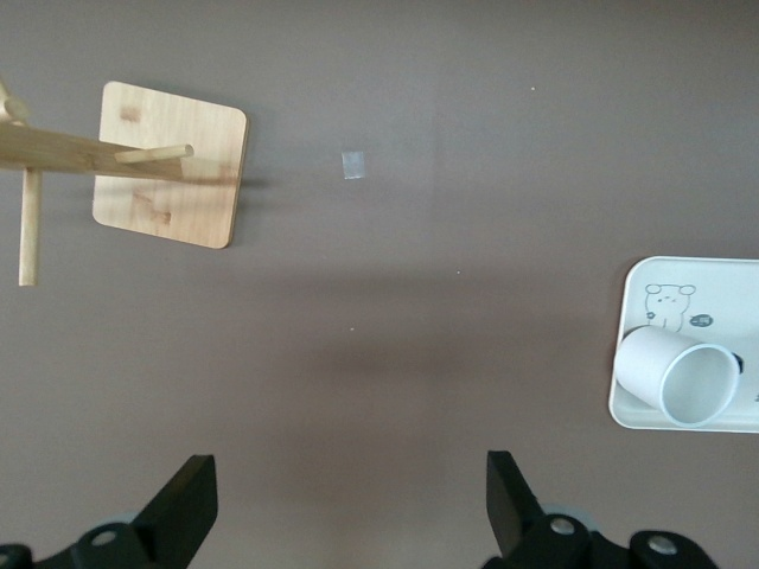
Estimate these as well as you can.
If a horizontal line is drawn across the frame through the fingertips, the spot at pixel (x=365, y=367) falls above it.
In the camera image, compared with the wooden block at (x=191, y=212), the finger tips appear lower.
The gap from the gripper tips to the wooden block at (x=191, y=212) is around 449 millimeters.
